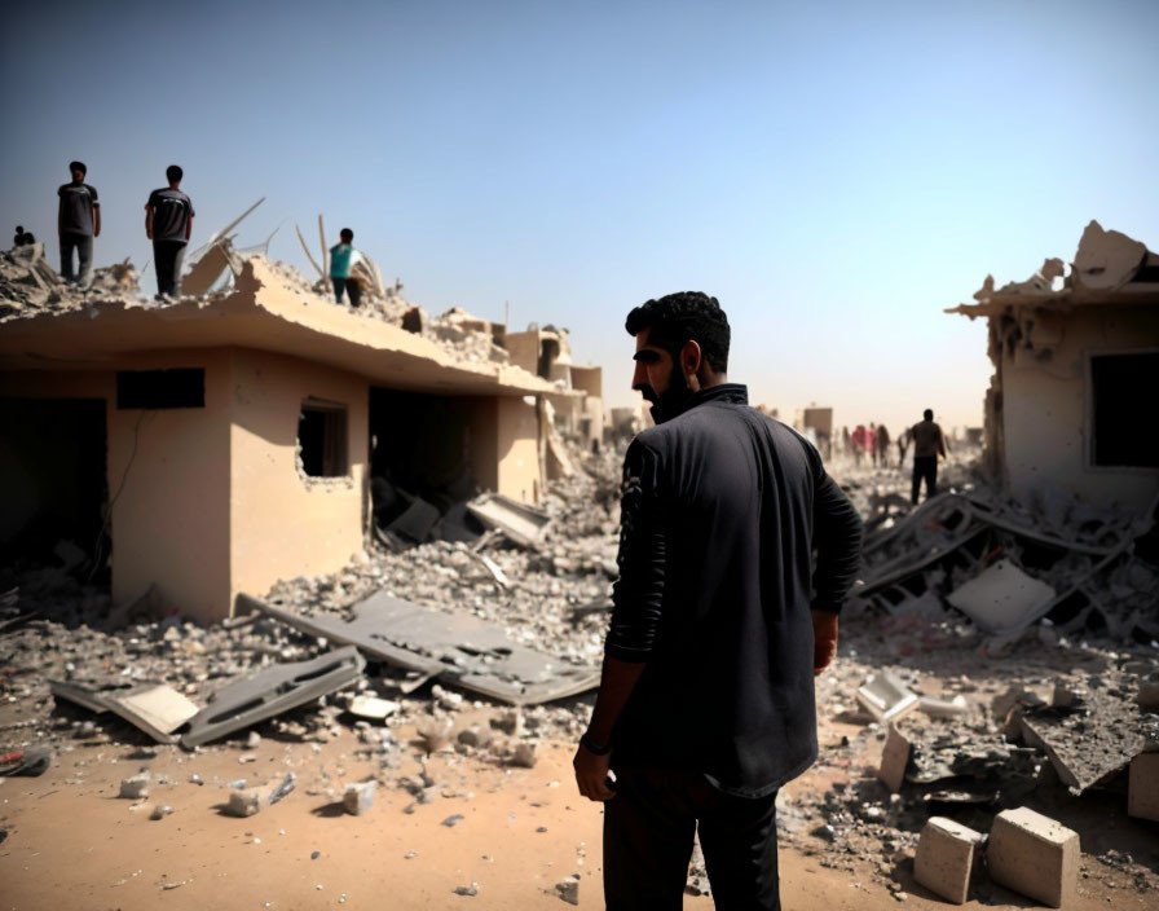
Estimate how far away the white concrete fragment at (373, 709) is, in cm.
481.6
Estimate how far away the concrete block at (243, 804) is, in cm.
356.1
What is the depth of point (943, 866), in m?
2.965
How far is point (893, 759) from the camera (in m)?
3.772
